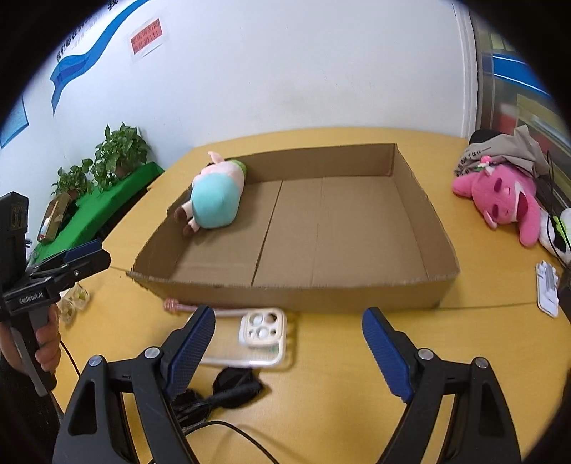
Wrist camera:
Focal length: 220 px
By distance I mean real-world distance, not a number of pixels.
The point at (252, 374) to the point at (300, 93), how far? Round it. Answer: 0.92 m.
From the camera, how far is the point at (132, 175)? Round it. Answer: 1.00 m.
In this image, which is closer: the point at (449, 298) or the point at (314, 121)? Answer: The point at (449, 298).
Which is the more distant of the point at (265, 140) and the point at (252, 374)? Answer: The point at (265, 140).
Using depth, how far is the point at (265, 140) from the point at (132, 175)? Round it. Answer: 0.84 m.
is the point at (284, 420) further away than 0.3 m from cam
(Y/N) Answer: N.
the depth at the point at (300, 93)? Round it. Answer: 0.72 m.
